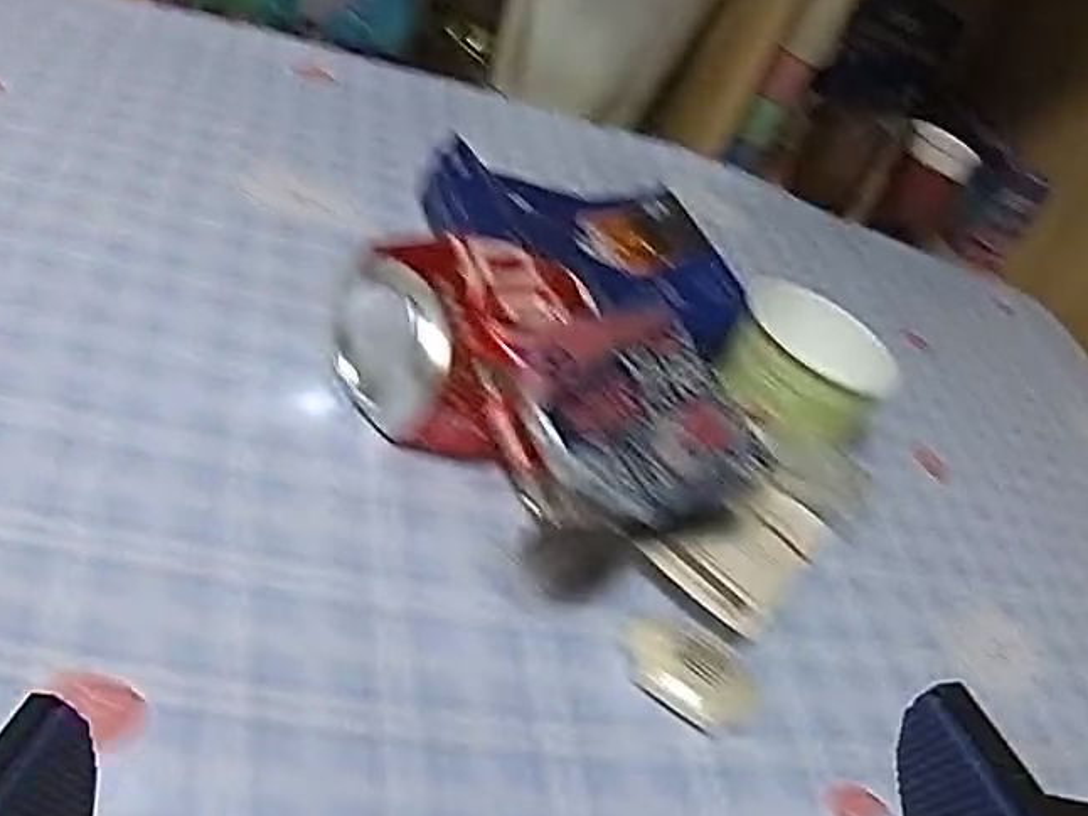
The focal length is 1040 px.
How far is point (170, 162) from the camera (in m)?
0.499
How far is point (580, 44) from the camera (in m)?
0.752
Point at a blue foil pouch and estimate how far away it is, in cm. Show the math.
Position in the image: (640, 253)
Edge pixels: (435, 158), (744, 301)
Size in the image = √((744 − 435)² + (301 − 158)²) = 340 px
True size ≈ 17.6 cm
Depth = focal length × true size / size in the image = 1040 × 17.6 / 340 = 53.8 cm
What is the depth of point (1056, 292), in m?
0.921
